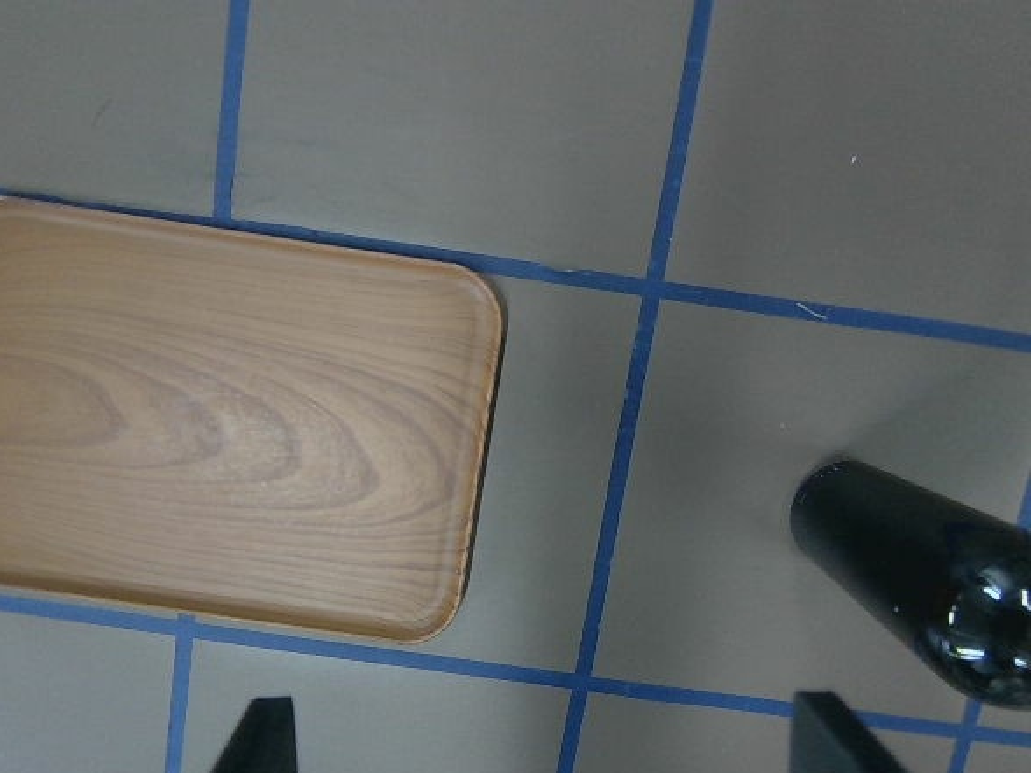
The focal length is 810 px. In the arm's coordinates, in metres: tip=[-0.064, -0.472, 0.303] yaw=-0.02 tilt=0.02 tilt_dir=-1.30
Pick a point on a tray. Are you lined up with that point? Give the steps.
Tray: pixel (195, 419)
Going straight down, the gripper lands at: (497, 453)
Gap right in the picture ≈ -0.174 m
Gap up in the picture ≈ 0.024 m
Picture right, in the arm's axes = (cos(yaw), sin(yaw)) = (cos(-0.02), sin(-0.02)) = (1.000, -0.020)
Picture up, in the arm's axes = (-sin(yaw), cos(yaw)) = (0.020, 1.000)
Move = gap right * picture right + gap up * picture up = -0.174 * (1.000, -0.020) + 0.024 * (0.020, 1.000) = (-0.174, 0.027) m
New position = tip + move = (-0.064, -0.472) + (-0.174, 0.027) = (-0.238, -0.445) m
Length of the move = sqrt((-0.174)^2 + 0.027^2) = 0.176 m
Lined up (within 0.02 m)? 0.176 >= 0.02, so no
